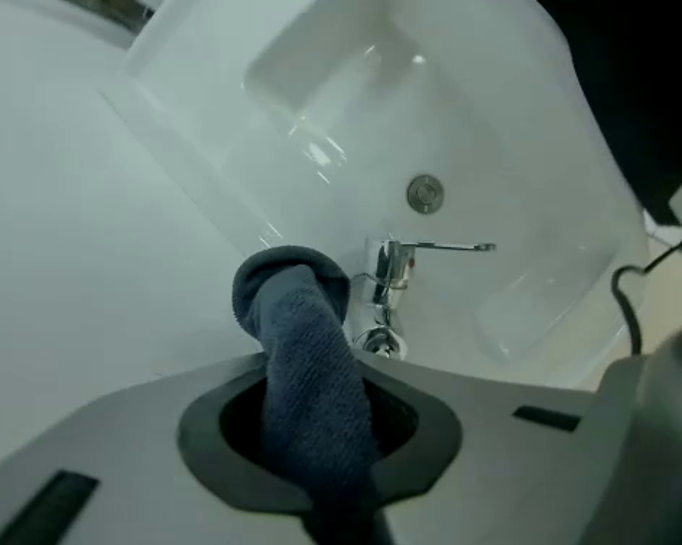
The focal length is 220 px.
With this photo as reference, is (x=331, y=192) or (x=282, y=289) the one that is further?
(x=331, y=192)

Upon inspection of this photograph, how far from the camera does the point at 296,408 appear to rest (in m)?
0.070

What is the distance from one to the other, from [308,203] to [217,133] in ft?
0.486

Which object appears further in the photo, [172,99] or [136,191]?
[172,99]

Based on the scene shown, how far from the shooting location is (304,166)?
0.252m

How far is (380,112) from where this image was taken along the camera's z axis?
307 mm

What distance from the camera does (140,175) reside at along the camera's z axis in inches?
6.42

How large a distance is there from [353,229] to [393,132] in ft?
0.655

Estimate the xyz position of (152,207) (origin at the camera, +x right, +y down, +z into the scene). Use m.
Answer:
(-0.189, -0.061, 0.166)

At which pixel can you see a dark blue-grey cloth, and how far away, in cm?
(309, 353), 7.6 cm

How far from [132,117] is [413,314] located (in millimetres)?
471

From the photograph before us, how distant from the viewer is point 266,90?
0.217 metres

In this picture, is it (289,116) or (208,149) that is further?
(289,116)

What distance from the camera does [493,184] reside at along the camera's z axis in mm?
346

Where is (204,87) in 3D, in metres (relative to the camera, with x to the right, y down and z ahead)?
(-0.171, -0.236, 0.186)

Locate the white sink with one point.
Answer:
(500, 64)

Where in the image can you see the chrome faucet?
(387, 272)

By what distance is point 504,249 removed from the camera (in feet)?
1.239

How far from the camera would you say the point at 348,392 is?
0.074m
